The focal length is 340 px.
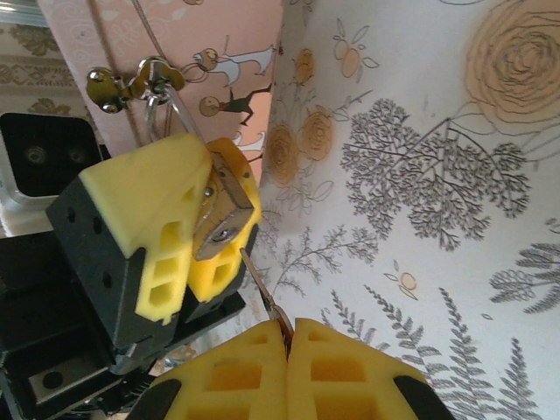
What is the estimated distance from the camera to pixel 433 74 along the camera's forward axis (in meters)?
0.123

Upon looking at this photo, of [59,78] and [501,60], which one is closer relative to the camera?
[501,60]

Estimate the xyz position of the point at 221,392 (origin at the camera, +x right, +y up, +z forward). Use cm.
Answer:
(-1.1, -3.2, 5.9)

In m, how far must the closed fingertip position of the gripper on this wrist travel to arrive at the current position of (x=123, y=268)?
0.052

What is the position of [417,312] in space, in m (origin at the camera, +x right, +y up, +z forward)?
(0.057, -0.043, 0.143)

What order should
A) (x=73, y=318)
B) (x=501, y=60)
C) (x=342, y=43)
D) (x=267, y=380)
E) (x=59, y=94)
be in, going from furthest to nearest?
(x=59, y=94), (x=342, y=43), (x=73, y=318), (x=501, y=60), (x=267, y=380)

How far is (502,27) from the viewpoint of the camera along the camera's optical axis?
102 millimetres

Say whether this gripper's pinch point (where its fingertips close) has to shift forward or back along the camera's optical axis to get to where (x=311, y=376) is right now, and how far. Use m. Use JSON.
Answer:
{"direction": "back", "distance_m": 0.029}

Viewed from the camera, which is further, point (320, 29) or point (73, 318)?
point (320, 29)

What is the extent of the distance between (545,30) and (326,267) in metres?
0.140

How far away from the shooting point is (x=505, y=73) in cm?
10.3

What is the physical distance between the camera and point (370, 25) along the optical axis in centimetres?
14.6

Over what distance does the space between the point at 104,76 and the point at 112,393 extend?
0.465ft

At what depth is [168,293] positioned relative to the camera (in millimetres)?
120

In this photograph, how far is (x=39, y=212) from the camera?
0.522 ft

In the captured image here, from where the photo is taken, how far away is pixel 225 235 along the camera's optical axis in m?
0.116

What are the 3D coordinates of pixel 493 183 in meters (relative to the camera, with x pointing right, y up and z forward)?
(0.068, 0.009, 0.110)

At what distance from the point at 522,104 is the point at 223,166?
0.306ft

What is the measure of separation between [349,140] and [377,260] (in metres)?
0.059

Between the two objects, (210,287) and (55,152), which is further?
(55,152)

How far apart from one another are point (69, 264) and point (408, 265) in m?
0.139

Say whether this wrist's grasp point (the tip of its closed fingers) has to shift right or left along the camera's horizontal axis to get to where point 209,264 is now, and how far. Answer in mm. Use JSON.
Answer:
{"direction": "left", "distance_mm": 29}

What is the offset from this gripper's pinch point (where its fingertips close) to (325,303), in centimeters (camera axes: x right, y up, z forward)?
(2.4, -1.9, 10.8)

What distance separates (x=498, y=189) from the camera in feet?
0.357

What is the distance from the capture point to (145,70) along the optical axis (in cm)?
12.7

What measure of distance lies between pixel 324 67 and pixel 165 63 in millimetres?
83

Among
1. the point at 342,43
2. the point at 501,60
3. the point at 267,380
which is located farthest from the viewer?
the point at 342,43
